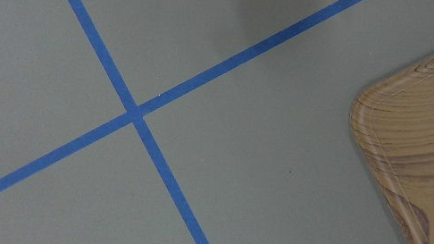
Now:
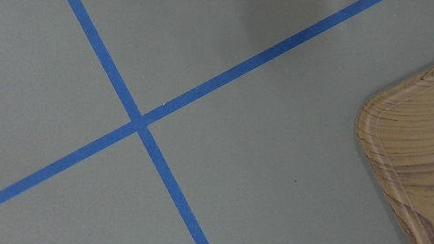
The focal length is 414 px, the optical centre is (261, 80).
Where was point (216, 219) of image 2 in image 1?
[211, 209]
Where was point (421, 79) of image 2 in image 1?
[415, 70]
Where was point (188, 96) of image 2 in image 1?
[184, 88]
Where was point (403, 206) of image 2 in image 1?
[396, 196]
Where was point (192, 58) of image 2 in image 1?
[187, 50]
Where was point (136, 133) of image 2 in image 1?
[131, 124]
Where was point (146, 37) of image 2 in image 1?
[141, 29]
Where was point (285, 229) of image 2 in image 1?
[279, 219]
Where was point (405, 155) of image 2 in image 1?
[399, 146]
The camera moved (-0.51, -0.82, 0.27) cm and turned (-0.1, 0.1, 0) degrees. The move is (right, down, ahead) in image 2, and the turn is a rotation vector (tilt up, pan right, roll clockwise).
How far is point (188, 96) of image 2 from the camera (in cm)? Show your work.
Match in image 1: (184, 88)
Lens distortion: small
Corrected for the turn = (184, 88) rotated by (0.1, -0.1, 0) degrees = (183, 87)
Disparity in y = 87 - 96 = -9 px, too small to triangulate
Depth: about 36.6 cm
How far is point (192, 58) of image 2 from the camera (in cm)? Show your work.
Match in image 1: (187, 50)
Lens distortion: small
Corrected for the turn = (187, 50) rotated by (0.1, -0.1, 0) degrees = (186, 49)
Disparity in y = 49 - 58 = -9 px, too small to triangulate
Depth: about 36.8 cm
